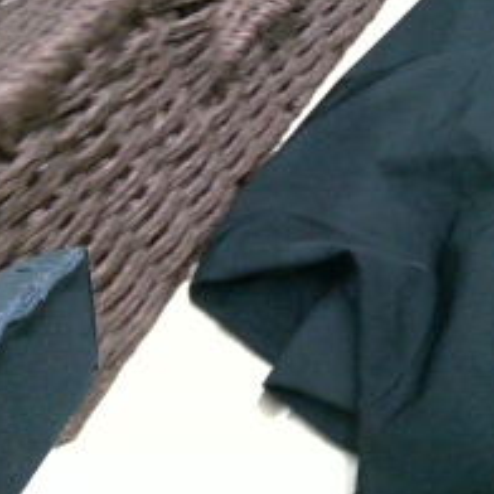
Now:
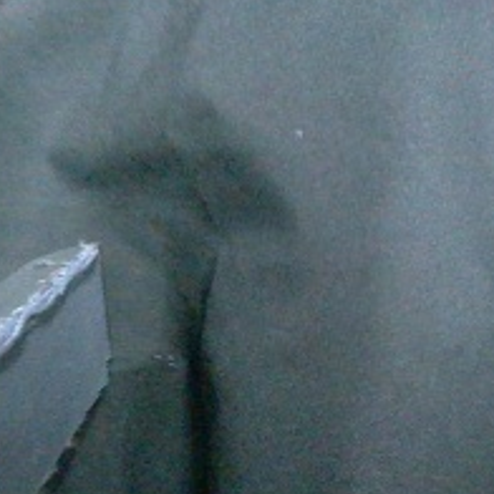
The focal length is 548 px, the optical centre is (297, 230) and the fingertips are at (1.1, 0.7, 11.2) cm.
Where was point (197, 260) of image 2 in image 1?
[449, 216]
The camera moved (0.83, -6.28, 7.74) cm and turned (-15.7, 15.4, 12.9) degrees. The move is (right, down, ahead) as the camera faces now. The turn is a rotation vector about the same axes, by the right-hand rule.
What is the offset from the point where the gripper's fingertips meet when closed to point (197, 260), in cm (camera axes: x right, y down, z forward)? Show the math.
Same point in image 1: (449, 216)
Lens distortion: small
With the camera's turn undone = (449, 216) rotated by (15.7, -15.4, -12.9) degrees = (278, 46)
Disparity in y = 46 - 260 = -214 px
Pixels from centre = 46 - 230 = -184 px
Depth = (focal length · move down - pixels from centre · move ahead) / disparity = (548 · (-6.28) - (-184) · 7.74) / (-214) = (-3441.44 - (-1424.16)) / (-214) = -2017.28 / (-214) = 9.4 cm
Right of the camera = (x - centre x) · depth / focal length = (197 - 297) · 9.4 / 548 = -1.7 cm
Down from the camera = (y - centre y) · depth / focal length = (260 - 230) · 9.4 / 548 = 0.5 cm
From the fingertips = (right, down, depth) - fingertips = (-1.7, 0.5, 9.4) - (1.1, 0.7, 11.2) = (-2.8, -0.2, -1.8) cm
Between the fingers? maybe
